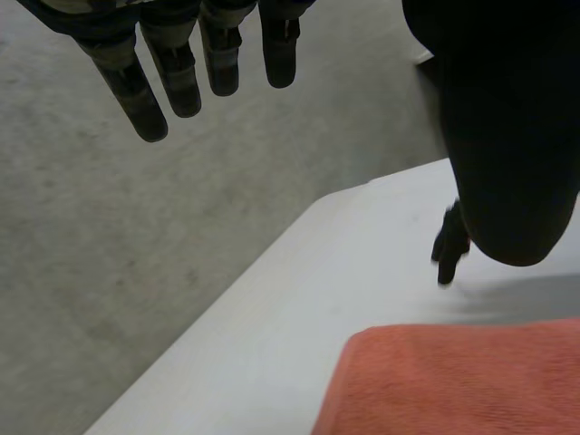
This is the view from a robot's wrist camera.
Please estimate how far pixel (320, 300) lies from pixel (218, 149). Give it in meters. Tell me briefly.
The distance separating pixel (320, 300) and pixel (218, 149) is roughly 0.457 metres.
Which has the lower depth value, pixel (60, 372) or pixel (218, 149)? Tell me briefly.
Checking pixel (60, 372) against pixel (218, 149), the one with less depth is pixel (60, 372).
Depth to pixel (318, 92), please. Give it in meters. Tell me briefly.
Pixel (318, 92) appears at a camera distance of 1.098 metres.
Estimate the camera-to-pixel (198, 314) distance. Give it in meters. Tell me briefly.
Seen from the camera, pixel (198, 314) lies at a depth of 0.718 metres.
